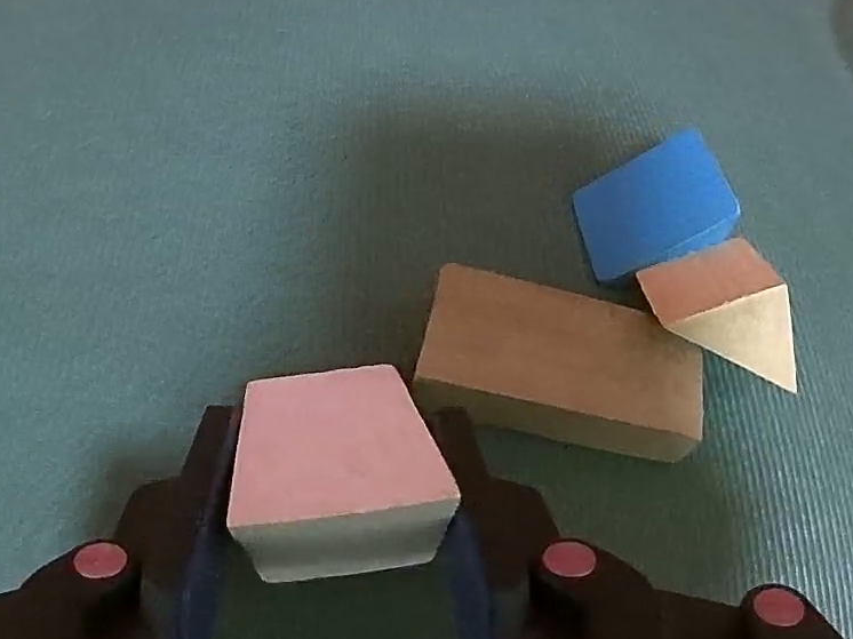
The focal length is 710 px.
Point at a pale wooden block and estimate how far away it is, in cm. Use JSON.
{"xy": [340, 476], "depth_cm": 9.7}
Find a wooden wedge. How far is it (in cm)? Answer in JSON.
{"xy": [725, 316], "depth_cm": 12.3}
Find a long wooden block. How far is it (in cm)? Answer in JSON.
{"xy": [560, 360], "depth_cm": 12.9}
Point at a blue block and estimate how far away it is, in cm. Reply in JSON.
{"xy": [654, 200], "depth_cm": 15.7}
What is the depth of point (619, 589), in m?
0.070
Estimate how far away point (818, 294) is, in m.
0.160
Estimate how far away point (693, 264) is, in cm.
14.1
